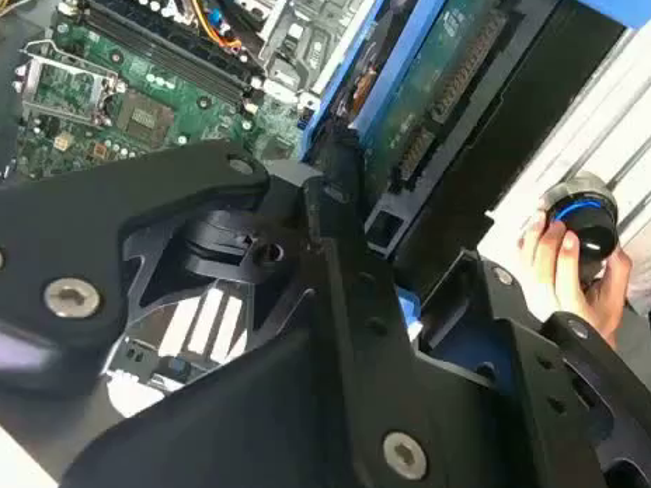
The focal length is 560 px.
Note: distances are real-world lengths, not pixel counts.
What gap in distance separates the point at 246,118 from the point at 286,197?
1.156ft

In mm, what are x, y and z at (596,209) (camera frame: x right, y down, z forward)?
(241, -30, 482)

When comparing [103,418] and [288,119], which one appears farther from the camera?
[288,119]

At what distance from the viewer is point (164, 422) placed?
0.206 feet

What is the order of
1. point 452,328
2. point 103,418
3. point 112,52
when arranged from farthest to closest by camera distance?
1. point 112,52
2. point 452,328
3. point 103,418

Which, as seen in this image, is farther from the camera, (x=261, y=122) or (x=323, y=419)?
(x=261, y=122)

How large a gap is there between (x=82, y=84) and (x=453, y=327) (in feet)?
1.43

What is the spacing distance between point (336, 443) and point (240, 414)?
1.2 cm

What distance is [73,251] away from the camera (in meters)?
0.07

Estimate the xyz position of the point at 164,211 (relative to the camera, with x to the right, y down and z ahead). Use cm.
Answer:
(-2.5, -0.5, 8.9)

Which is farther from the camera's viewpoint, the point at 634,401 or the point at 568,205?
the point at 568,205

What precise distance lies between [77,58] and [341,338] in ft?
1.46

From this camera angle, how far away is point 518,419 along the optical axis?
0.261 feet

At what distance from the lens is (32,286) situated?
66 mm

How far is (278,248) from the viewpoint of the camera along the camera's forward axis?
0.365 feet

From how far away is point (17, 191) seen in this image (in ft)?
0.25

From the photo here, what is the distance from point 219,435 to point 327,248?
0.04 m

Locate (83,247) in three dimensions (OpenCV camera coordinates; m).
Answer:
(-0.032, 0.000, 0.074)

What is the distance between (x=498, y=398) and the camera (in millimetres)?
88

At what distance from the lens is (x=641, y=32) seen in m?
0.43

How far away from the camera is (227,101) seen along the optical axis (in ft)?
1.50

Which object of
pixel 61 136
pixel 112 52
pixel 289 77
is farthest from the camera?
pixel 61 136

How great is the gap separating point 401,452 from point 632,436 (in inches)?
2.15
